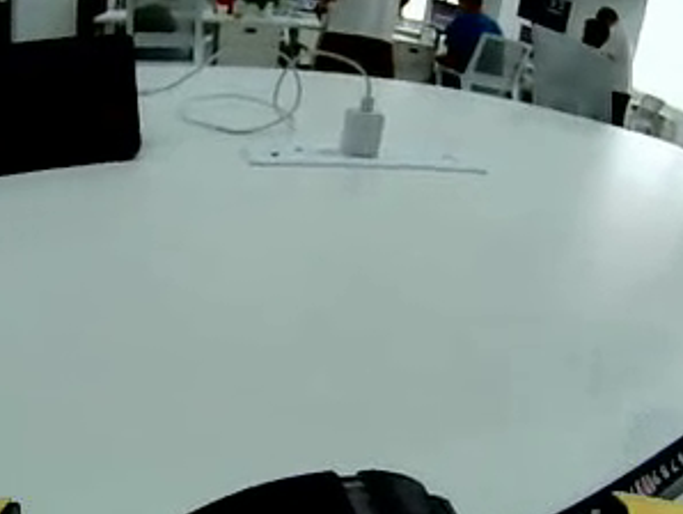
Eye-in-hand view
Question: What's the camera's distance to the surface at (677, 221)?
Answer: roughly 61.2 cm

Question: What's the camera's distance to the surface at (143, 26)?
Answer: roughly 261.3 cm

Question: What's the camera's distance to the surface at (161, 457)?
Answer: roughly 18.4 cm

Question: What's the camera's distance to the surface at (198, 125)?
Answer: roughly 58.4 cm

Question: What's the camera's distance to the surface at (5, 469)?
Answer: roughly 15.5 cm

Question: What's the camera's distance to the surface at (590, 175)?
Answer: roughly 71.3 cm

